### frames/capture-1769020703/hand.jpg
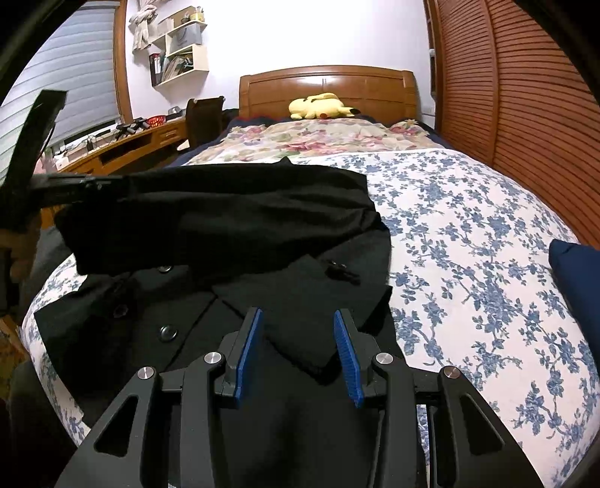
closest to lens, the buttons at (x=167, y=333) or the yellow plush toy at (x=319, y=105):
the buttons
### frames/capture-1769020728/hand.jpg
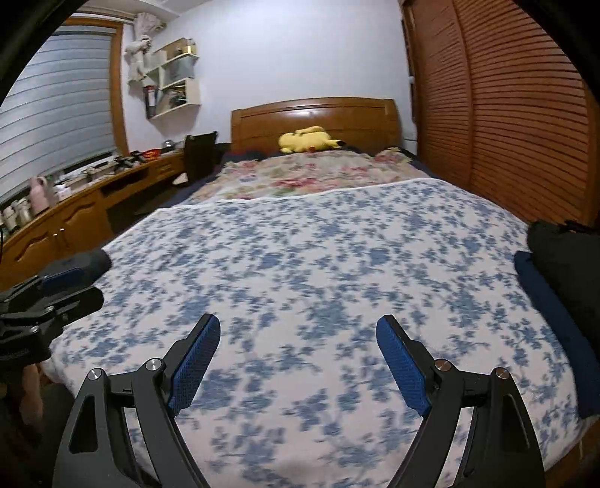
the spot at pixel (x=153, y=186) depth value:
164.0 cm
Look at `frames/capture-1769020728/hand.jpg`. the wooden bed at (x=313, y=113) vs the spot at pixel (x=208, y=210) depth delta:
116.0 cm
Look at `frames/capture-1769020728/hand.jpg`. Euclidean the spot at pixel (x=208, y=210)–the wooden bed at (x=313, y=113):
169.8 cm
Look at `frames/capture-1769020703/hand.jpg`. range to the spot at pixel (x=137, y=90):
128.7 cm
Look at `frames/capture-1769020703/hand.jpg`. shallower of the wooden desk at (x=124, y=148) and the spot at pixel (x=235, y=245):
the spot at pixel (x=235, y=245)
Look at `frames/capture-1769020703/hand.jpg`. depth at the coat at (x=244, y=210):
25.9 cm
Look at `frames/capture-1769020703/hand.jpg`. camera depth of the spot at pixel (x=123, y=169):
115.0 cm
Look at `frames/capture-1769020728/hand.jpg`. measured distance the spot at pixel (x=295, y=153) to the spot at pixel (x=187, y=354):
190.2 cm
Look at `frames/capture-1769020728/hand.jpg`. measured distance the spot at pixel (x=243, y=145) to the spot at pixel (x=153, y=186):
92.4 cm
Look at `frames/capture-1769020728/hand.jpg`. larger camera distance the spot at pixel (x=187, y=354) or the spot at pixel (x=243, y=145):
the spot at pixel (x=243, y=145)
